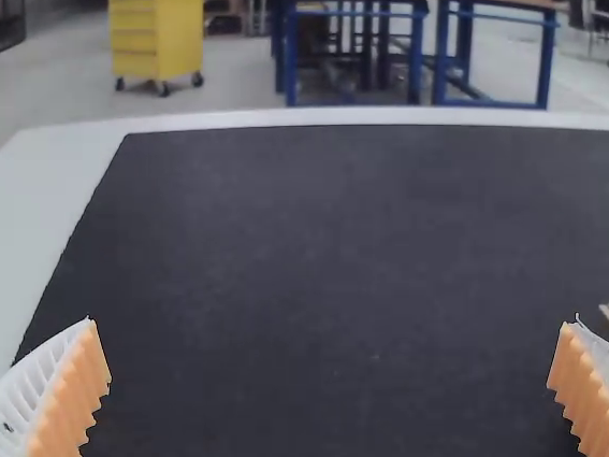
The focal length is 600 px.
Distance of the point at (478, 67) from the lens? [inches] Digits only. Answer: 218.1
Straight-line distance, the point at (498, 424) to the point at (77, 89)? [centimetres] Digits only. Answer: 544.9
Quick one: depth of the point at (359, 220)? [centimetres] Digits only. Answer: 64.1
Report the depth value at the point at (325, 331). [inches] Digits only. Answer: 18.2
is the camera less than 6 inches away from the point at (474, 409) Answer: Nope.
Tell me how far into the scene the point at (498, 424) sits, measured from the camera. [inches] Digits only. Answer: 14.2
